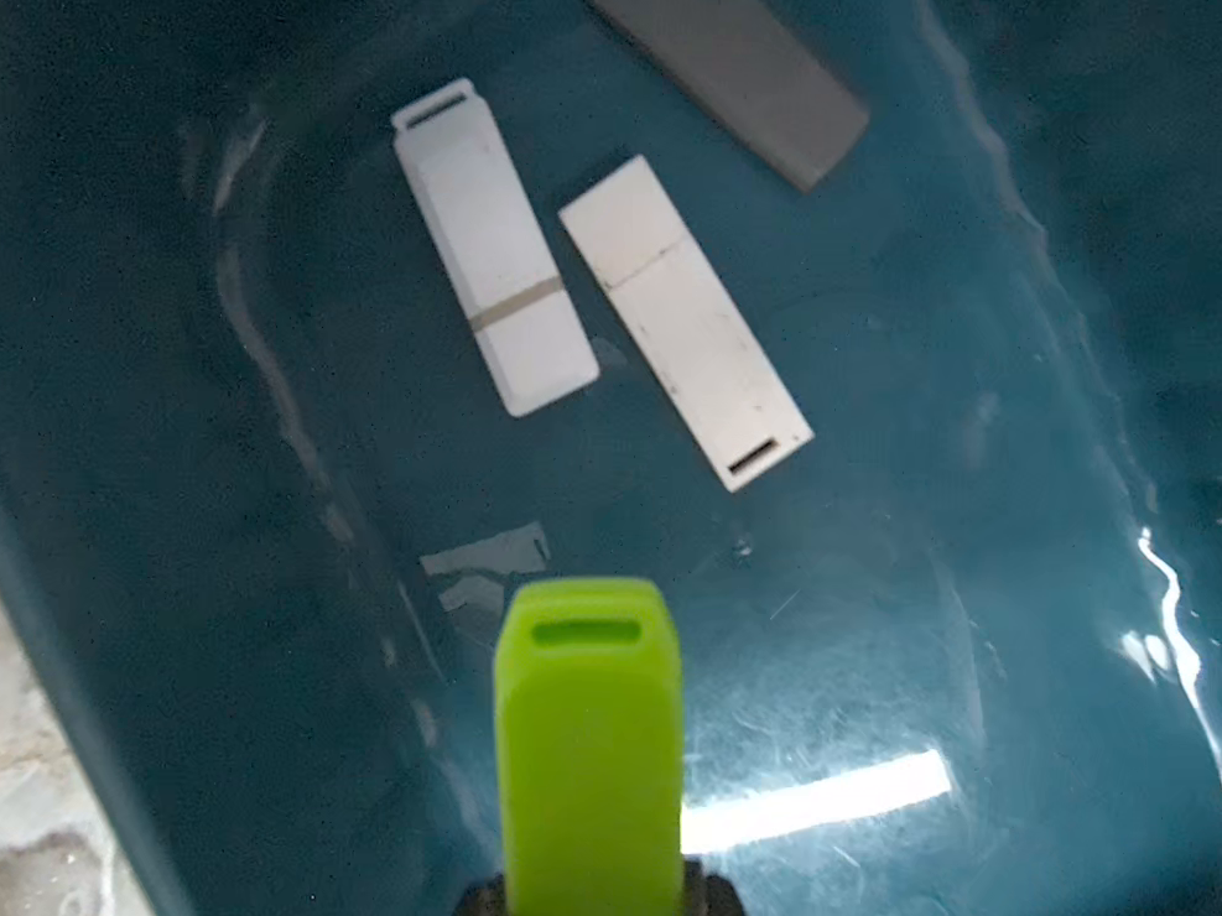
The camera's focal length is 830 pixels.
In the real world, the longest dimension of the white drive located at 641,253 is about five centimetres.
